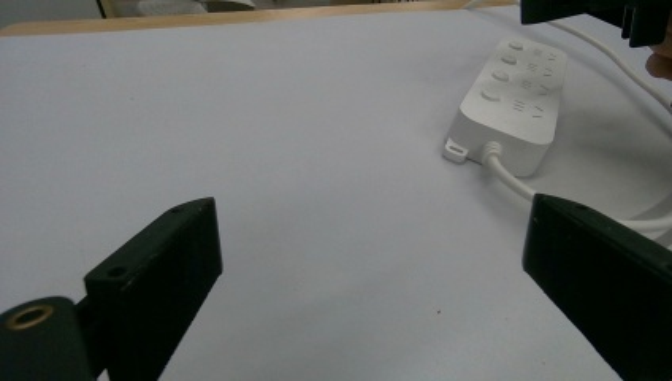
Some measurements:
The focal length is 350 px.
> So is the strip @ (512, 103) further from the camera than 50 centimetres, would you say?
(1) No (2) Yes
1
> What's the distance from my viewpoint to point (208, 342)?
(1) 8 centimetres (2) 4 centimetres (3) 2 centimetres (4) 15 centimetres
4
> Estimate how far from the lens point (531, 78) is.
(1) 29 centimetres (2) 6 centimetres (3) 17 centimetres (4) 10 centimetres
1
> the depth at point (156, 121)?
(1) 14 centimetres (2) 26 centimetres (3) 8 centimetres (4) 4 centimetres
2
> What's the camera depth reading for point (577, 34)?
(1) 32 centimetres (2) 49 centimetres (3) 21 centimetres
2
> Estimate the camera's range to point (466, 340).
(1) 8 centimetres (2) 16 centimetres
2
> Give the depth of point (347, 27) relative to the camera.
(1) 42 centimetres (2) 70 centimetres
1
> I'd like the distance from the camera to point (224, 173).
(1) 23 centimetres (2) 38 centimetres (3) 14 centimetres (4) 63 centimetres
1
